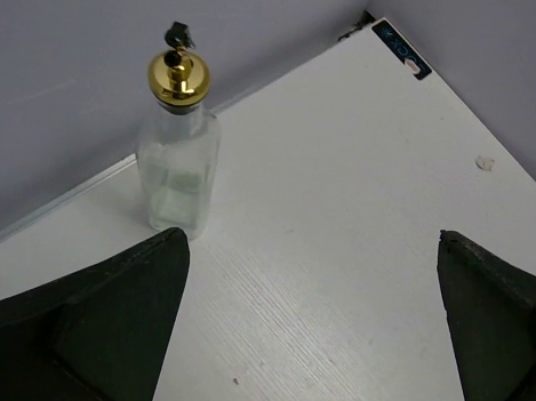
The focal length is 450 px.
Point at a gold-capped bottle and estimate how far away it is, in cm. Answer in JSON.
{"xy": [180, 137], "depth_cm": 30.1}
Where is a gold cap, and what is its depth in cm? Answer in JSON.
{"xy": [177, 72], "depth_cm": 24.9}
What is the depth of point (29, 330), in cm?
7.1
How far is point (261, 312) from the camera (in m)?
0.477
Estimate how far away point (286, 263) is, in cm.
50.4
